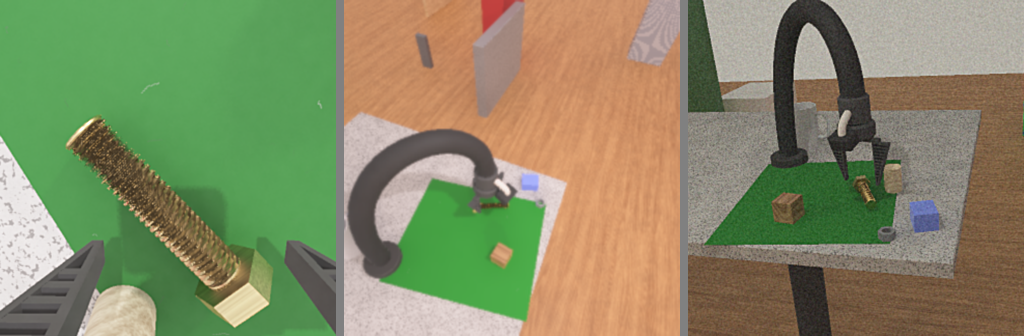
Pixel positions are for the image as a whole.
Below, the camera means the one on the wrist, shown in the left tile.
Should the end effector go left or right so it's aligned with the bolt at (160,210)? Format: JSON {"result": "left"}
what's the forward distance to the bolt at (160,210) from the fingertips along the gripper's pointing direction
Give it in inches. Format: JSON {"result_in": 0.5}
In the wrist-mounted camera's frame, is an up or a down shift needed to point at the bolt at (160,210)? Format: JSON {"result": "up"}
